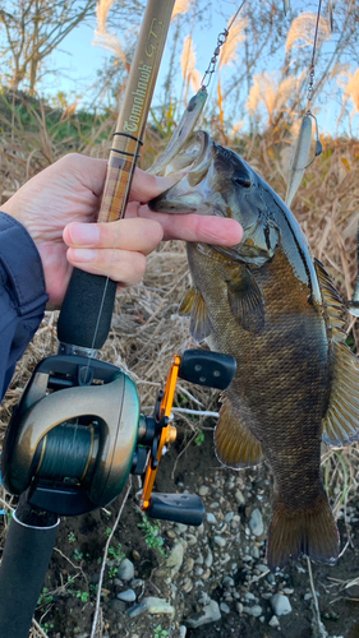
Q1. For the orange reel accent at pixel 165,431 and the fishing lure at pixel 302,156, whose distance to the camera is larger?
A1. the fishing lure

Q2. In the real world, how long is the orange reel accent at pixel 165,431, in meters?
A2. 0.086 m

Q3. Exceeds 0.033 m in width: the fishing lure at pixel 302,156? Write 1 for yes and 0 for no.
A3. 0

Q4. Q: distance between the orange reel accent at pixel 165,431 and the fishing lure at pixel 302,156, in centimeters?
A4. 24.4 cm

